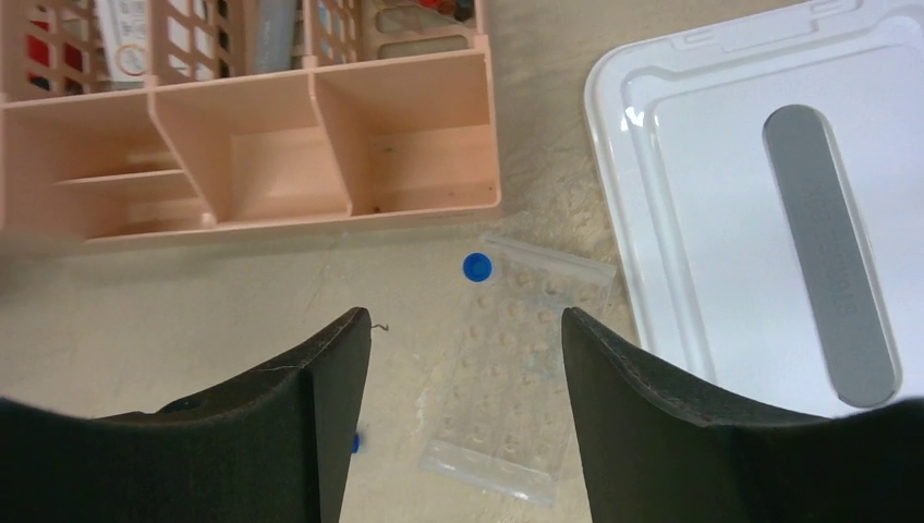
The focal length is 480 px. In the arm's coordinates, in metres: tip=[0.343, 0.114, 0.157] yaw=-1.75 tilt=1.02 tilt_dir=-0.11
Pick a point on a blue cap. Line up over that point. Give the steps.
Blue cap: pixel (476, 266)
Going straight down, the gripper lands at: (494, 321)
Offset right in the image ≈ -0.002 m
Offset up in the image ≈ 0.023 m
Image right, in the arm's axes = (cos(yaw), sin(yaw)) = (cos(-1.75), sin(-1.75)) = (-0.178, -0.984)
Image up, in the arm's axes = (-sin(yaw), cos(yaw)) = (0.984, -0.178)
Move = offset right × image right + offset up × image up = -0.002 × (-0.178, -0.984) + 0.023 × (0.984, -0.178) = (0.023, -0.002) m
Target = tip + move = (0.343, 0.114) + (0.023, -0.002) = (0.366, 0.112) m
Distance to move = √(0.023² + (-0.002)²) = 0.023 m
Already lined up (within 0.02 m)? 0.023 ≥ 0.02, so no
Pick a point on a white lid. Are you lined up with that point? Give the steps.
White lid: pixel (688, 89)
Going straight down, the gripper lands at: (494, 321)
Offset right in the image ≈ 0.115 m
Offset up in the image ≈ 0.134 m
Image right, in the arm's axes = (cos(yaw), sin(yaw)) = (cos(-1.75), sin(-1.75)) = (-0.178, -0.984)
Image up, in the arm's axes = (-sin(yaw), cos(yaw)) = (0.984, -0.178)
Move = offset right × image right + offset up × image up = 0.115 × (-0.178, -0.984) + 0.134 × (0.984, -0.178) = (0.111, -0.137) m
Target = tip + move = (0.343, 0.114) + (0.111, -0.137) = (0.454, -0.023) m
Distance to move = √(0.111² + (-0.137)²) = 0.176 m
Lined up (within 0.02 m)? 0.176 ≥ 0.02, so no
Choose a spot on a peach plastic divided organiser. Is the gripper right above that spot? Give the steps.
Peach plastic divided organiser: pixel (344, 144)
Going straight down, the gripper lands at: (494, 321)
Offset right in the image ≈ -0.076 m
Offset up in the image ≈ 0.093 m
Image right, in the arm's axes = (cos(yaw), sin(yaw)) = (cos(-1.75), sin(-1.75)) = (-0.178, -0.984)
Image up, in the arm's axes = (-sin(yaw), cos(yaw)) = (0.984, -0.178)
Move = offset right × image right + offset up × image up = -0.076 × (-0.178, -0.984) + 0.093 × (0.984, -0.178) = (0.105, 0.058) m
Target = tip + move = (0.343, 0.114) + (0.105, 0.058) = (0.448, 0.172) m
Distance to move = √(0.105² + 0.058²) = 0.120 m
Lined up (within 0.02 m)? 0.120 ≥ 0.02, so no
